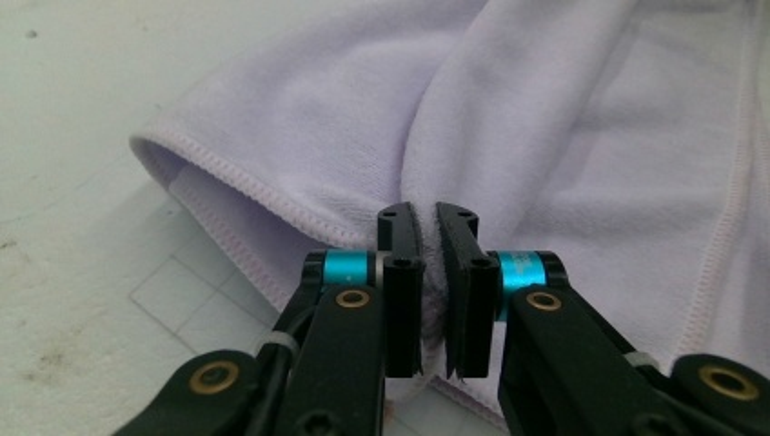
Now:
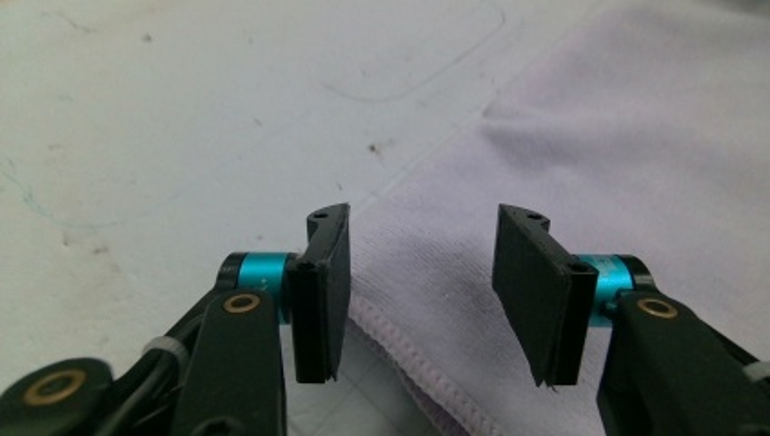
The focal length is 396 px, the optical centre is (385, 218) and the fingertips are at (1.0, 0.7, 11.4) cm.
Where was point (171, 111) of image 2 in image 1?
[68, 106]
